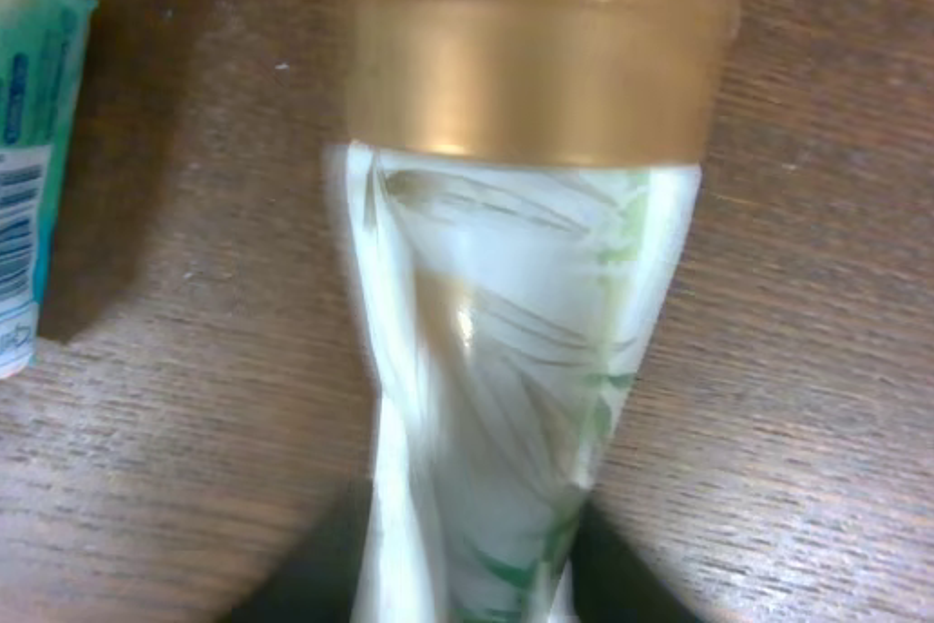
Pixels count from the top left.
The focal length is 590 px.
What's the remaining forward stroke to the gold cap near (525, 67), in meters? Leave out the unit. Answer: 0.033
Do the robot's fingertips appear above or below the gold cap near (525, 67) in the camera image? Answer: below
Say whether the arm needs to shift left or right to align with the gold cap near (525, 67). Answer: right
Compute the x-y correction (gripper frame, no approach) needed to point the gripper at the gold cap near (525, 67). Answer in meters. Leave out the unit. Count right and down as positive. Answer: 0.011, -0.065
